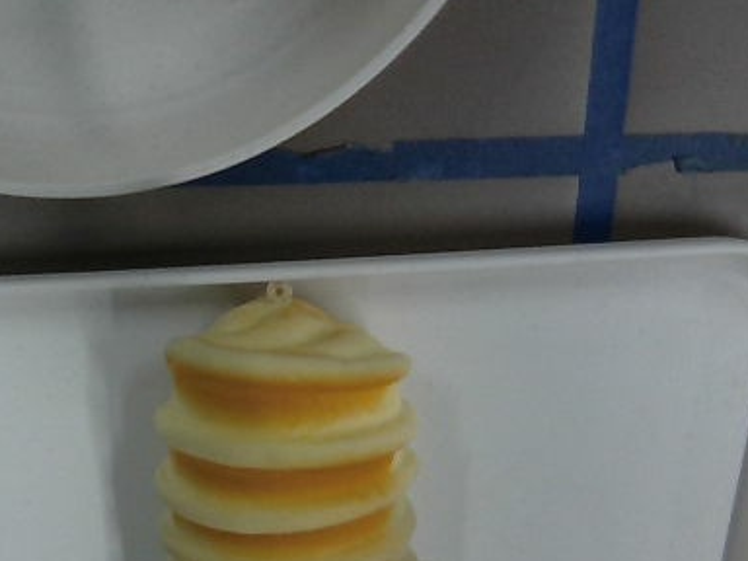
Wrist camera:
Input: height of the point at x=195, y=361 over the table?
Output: roughly 1.2 inches
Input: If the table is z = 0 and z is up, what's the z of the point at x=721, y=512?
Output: roughly 0.0 inches
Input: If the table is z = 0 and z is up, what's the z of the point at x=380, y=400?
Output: roughly 1.3 inches
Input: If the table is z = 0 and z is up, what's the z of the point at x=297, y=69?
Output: roughly 0.7 inches
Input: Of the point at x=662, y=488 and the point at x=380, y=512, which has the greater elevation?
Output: the point at x=380, y=512
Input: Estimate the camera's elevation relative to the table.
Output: roughly 8.7 inches
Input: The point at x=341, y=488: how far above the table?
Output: roughly 1.6 inches
